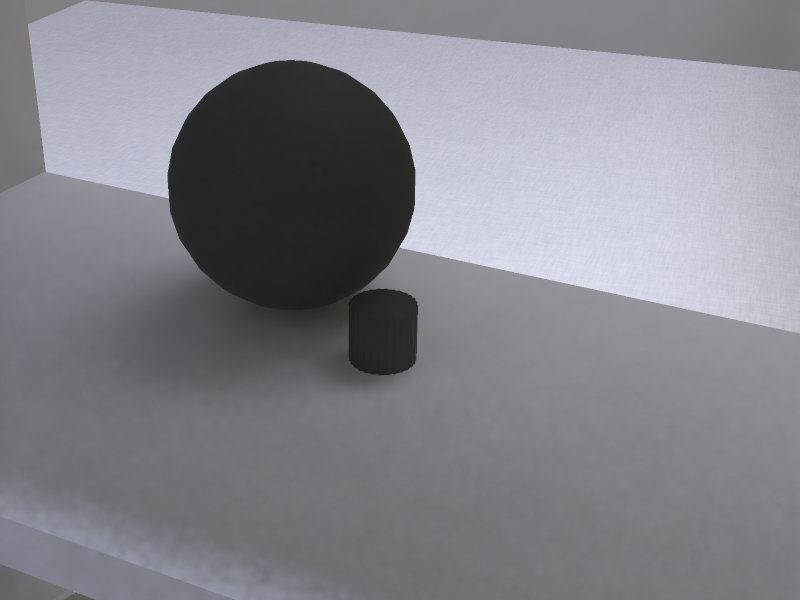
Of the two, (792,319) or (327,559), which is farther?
(792,319)

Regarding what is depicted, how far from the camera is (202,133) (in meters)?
0.307

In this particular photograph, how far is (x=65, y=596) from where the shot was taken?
439mm

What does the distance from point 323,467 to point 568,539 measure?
57 mm

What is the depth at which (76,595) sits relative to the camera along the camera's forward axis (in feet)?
1.447

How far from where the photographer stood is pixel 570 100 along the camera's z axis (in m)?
1.278

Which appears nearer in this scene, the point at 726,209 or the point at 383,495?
the point at 383,495

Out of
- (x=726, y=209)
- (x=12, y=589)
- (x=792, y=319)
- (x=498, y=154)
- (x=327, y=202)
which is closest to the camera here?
(x=327, y=202)

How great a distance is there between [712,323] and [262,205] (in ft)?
0.421

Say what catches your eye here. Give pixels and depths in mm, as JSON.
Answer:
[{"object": "cap", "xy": [383, 331], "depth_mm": 302}]

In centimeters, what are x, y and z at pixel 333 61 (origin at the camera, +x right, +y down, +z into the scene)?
(-7.6, -27.2, 139.3)

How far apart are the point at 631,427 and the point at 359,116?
10.2 centimetres

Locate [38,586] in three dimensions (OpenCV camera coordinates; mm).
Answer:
(-141, 112, 476)

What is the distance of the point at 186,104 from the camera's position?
4.084 ft

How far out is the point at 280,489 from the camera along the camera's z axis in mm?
263

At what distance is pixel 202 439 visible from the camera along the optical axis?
280 millimetres

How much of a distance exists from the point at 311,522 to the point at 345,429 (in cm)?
3.6

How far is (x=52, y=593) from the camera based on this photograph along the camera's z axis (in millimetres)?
486
